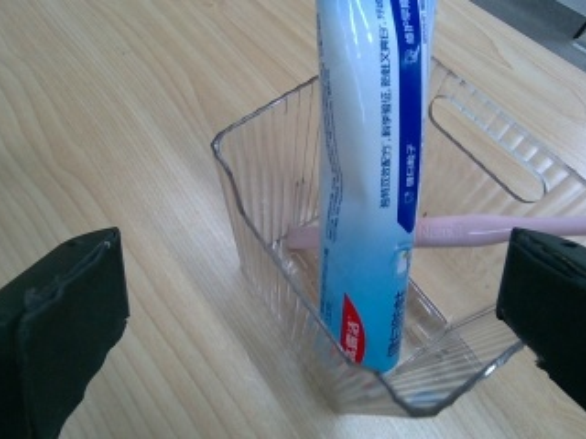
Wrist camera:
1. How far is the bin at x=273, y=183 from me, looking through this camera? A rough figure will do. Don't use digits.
nineteen centimetres
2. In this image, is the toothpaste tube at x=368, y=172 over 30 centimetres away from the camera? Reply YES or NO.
NO
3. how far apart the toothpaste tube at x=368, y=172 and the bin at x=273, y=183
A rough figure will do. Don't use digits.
six centimetres
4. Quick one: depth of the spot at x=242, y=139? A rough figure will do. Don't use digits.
fifteen centimetres
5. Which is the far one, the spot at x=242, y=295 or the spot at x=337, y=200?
the spot at x=242, y=295
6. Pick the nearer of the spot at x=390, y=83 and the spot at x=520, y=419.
the spot at x=390, y=83
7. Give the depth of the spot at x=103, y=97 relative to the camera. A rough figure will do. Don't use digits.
twenty-nine centimetres
